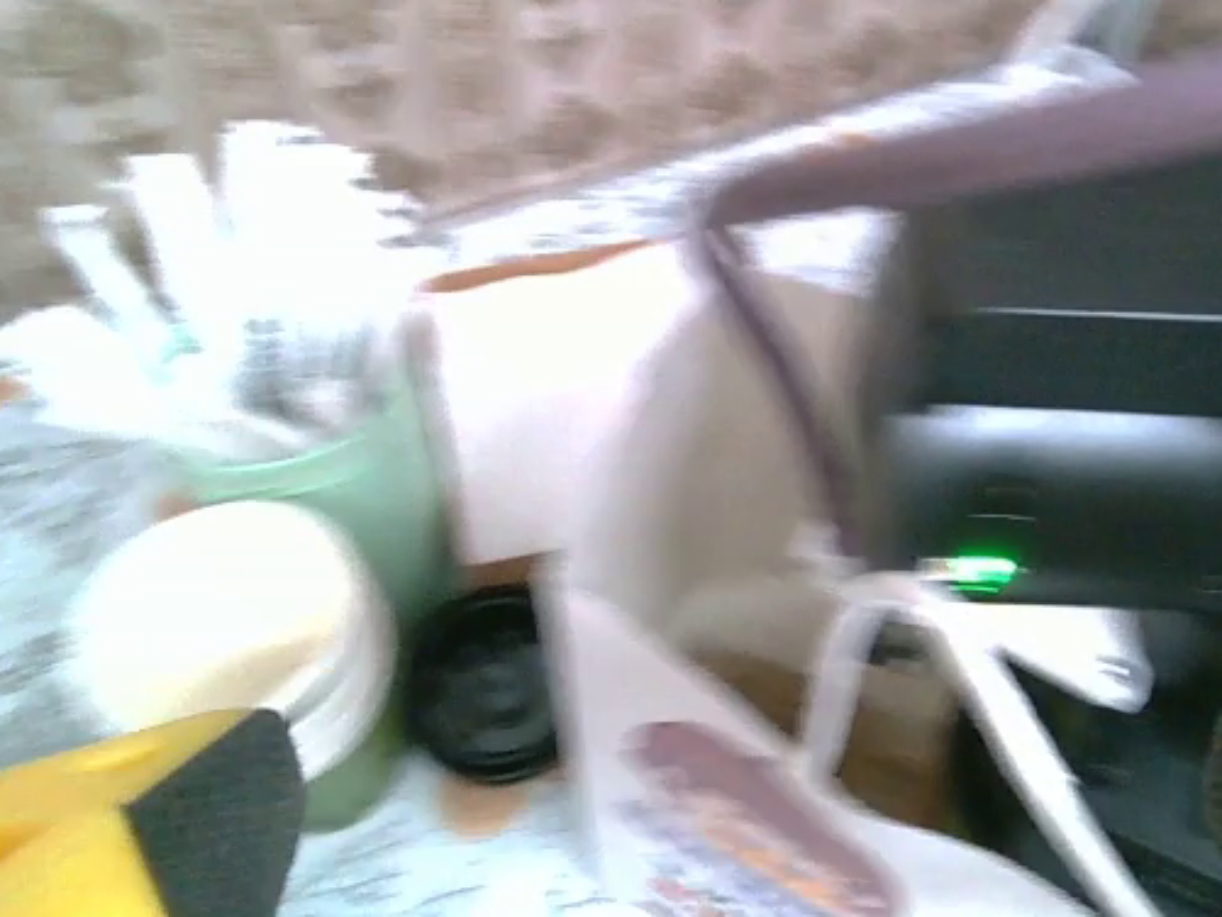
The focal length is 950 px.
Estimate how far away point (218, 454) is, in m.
0.351
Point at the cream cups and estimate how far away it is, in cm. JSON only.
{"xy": [225, 618], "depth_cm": 36.9}
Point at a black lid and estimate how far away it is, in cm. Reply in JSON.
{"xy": [481, 679], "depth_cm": 44.8}
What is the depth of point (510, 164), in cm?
71.9
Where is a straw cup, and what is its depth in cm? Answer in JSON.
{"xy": [347, 474], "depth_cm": 37.7}
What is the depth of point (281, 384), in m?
0.420
